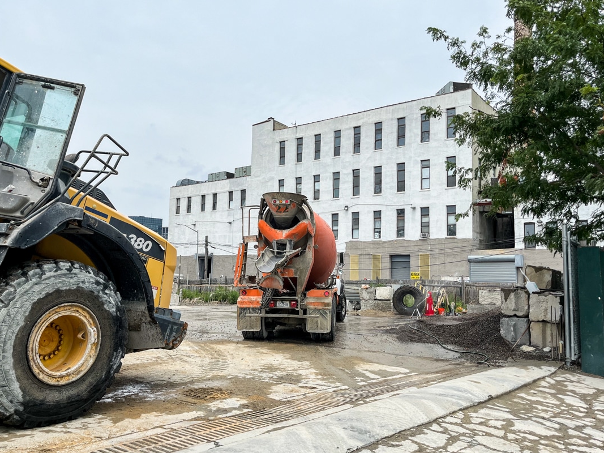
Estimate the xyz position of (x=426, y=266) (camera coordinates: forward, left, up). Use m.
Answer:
(39.17, -9.67, -3.14)

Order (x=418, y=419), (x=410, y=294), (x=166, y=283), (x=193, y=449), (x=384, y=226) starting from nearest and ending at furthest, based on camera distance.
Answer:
(x=193, y=449) → (x=418, y=419) → (x=166, y=283) → (x=410, y=294) → (x=384, y=226)

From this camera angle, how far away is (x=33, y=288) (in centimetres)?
405

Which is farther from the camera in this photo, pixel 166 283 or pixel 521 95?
pixel 521 95

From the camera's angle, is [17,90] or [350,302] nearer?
[17,90]

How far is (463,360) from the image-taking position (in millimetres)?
9529

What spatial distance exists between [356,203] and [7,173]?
39.8 metres

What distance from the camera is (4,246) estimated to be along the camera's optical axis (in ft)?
12.7

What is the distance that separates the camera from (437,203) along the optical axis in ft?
129

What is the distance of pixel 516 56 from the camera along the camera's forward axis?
883 centimetres

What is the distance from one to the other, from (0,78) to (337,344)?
8769 millimetres

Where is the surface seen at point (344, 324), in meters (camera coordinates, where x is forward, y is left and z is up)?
(17.02, -1.43, -3.29)

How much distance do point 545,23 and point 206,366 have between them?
7825 millimetres

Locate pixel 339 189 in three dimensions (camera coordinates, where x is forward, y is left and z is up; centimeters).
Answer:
(4438, -329, 326)

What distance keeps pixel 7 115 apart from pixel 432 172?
37600 mm

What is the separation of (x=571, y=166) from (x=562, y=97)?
4.31ft

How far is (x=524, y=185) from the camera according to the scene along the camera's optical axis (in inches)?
351

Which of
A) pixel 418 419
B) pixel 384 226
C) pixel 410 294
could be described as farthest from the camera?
pixel 384 226

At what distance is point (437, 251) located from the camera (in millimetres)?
38830

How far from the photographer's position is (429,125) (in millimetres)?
39954

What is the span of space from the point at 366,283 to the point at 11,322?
29332 millimetres

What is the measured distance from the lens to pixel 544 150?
8491mm
